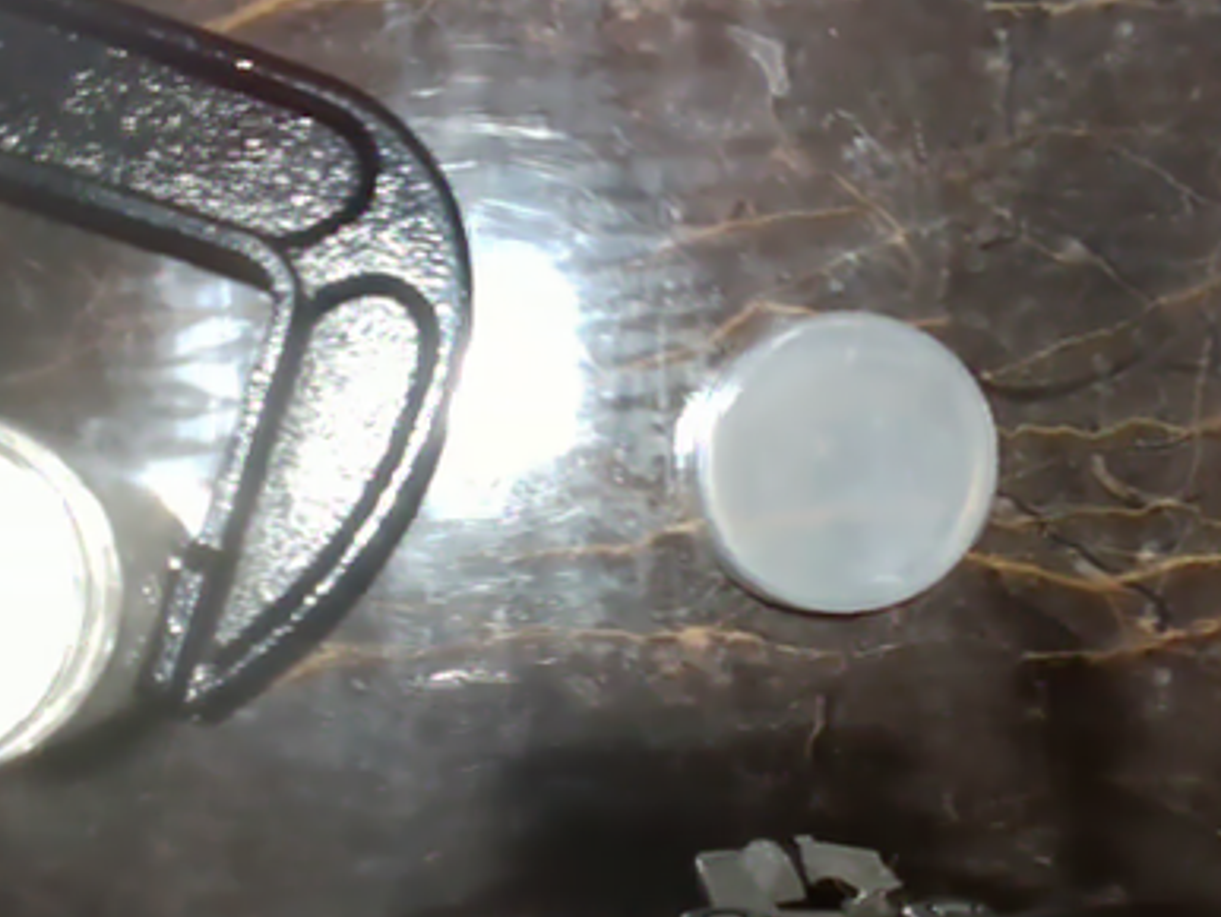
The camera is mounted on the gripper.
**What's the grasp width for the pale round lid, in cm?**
Approx. 6.4 centimetres.

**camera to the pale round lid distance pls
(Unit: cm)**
Approx. 30.5 centimetres.

